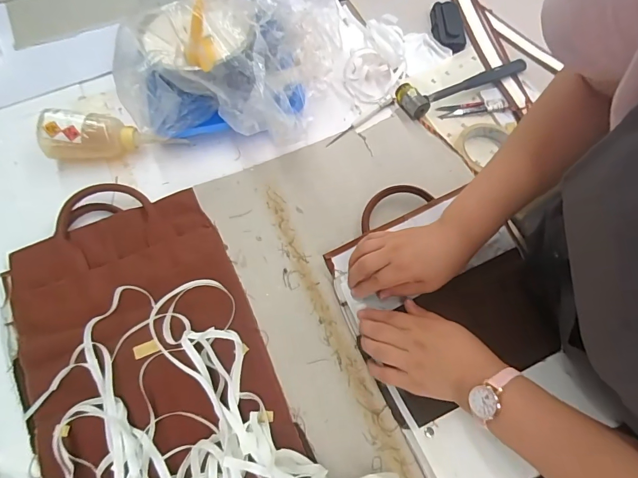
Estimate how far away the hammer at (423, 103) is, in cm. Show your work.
Edges: (405, 113), (522, 59)
Physical size across the line of sight ≈ 20.0 cm
Apparent size = √((522 - 405)² + (113 - 59)²) = 129 px
Focal length ≈ 380 px
Depth = focal length · physical size / apparent size = 380 · 20.0 / 129 = 58.9 cm
